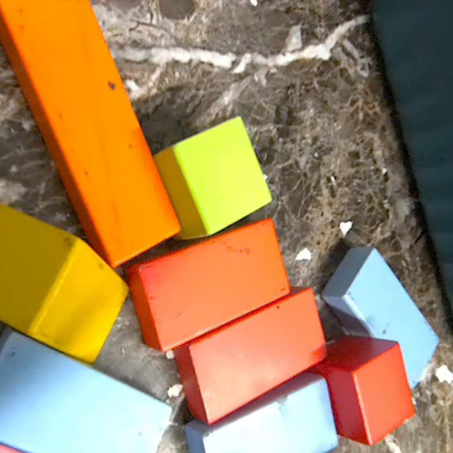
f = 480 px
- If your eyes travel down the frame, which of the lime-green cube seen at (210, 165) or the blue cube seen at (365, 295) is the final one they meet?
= the blue cube
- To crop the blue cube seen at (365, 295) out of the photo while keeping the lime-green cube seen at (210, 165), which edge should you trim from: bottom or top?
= bottom
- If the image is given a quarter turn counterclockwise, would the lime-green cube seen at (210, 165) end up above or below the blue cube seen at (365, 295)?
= below
